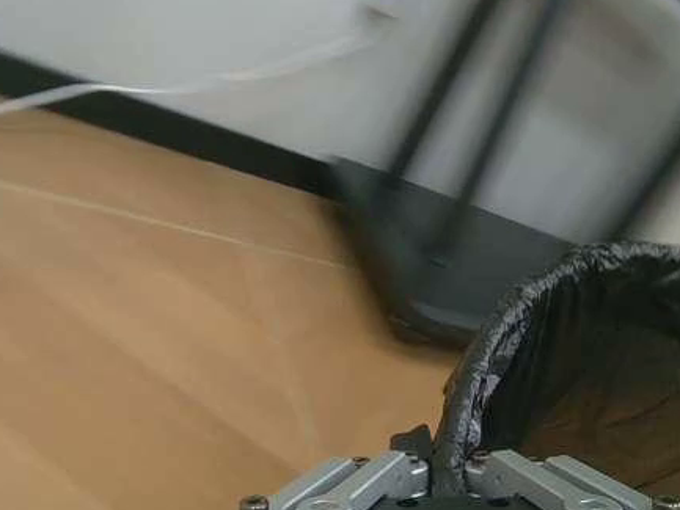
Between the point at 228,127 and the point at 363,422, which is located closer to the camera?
the point at 363,422

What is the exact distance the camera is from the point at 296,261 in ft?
2.733

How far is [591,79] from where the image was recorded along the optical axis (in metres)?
1.120

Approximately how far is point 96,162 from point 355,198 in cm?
33.8

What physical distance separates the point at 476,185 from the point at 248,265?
0.996 ft

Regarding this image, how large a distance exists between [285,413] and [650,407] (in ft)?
1.227

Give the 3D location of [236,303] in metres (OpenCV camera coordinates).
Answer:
(-0.111, 0.054, 0.687)

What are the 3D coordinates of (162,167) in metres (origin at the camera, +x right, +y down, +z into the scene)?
(-0.244, -0.121, 0.902)

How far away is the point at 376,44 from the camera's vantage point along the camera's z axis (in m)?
0.968

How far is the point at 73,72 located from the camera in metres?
0.872

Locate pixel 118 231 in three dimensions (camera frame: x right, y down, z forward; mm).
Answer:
(-241, -24, 710)

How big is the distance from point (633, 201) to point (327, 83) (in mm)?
632

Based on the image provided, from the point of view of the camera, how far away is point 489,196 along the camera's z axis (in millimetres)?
1195

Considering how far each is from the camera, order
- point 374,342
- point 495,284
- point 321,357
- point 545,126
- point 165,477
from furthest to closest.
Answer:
1. point 545,126
2. point 495,284
3. point 374,342
4. point 321,357
5. point 165,477

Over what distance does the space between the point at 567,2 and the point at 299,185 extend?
1.645ft

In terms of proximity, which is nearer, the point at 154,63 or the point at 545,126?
the point at 154,63

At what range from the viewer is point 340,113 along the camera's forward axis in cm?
101.0

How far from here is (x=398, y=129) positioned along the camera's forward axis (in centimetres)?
105.4

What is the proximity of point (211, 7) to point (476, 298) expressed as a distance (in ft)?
1.733

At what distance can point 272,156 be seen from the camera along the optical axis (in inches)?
39.68

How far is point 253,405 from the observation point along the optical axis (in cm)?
55.7

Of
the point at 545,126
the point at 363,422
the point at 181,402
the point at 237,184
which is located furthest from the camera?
the point at 545,126
